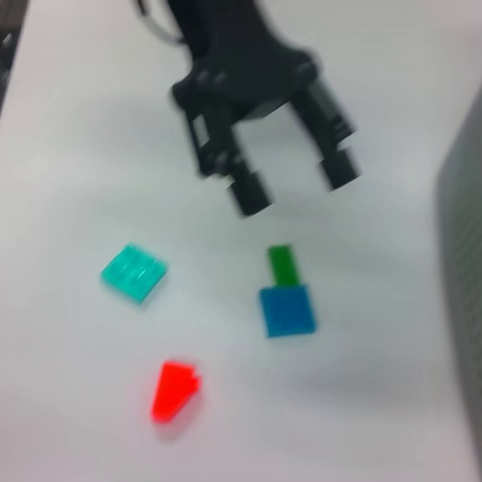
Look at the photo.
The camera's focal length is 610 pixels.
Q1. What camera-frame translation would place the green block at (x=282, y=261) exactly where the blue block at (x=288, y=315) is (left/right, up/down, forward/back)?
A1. right: 0.001 metres / down: 0.034 metres / back: 0.030 metres

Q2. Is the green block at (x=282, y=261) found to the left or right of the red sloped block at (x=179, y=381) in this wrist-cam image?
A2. right

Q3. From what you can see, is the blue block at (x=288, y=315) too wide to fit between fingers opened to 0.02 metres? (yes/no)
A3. yes

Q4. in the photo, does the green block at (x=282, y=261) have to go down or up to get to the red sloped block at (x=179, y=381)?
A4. down

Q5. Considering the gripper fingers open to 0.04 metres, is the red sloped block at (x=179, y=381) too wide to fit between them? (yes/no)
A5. no

